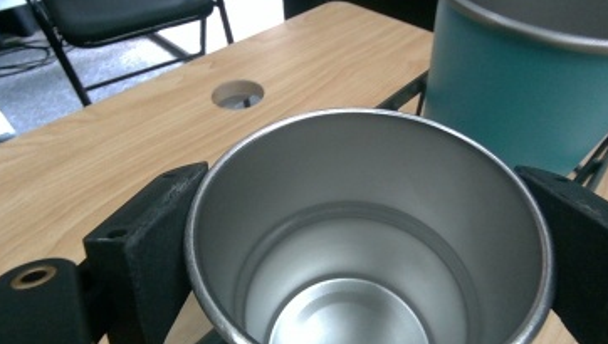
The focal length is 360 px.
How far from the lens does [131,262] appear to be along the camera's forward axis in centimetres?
6.4

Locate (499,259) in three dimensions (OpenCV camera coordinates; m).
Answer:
(0.045, 0.020, 0.082)

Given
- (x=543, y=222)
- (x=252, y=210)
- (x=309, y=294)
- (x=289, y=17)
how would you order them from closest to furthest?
(x=543, y=222) → (x=252, y=210) → (x=309, y=294) → (x=289, y=17)

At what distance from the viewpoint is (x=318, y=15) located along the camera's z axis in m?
0.473

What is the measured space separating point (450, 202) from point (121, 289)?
0.078 meters

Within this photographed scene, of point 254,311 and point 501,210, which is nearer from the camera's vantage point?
point 501,210

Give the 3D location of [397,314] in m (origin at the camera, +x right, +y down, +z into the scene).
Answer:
(0.029, 0.045, 0.112)

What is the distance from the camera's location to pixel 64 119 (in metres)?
0.327

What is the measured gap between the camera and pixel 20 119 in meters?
1.292

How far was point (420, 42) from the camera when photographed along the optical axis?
1.384ft

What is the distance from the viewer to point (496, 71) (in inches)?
4.34

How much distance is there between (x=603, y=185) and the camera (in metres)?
0.264

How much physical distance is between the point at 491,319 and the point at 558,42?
0.243 feet

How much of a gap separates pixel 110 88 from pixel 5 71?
1.602ft

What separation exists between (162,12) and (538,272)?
3.288ft

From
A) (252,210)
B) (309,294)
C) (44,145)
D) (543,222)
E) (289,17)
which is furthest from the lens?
(289,17)

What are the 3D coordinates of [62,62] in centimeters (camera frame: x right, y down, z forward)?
(-55.6, -25.3, 86.3)

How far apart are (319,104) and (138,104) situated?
0.546 ft

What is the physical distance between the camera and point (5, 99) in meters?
1.375

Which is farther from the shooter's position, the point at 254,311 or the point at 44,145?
the point at 44,145

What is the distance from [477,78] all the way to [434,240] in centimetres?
5.7

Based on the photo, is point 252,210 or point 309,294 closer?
point 252,210

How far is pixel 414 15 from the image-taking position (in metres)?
1.289
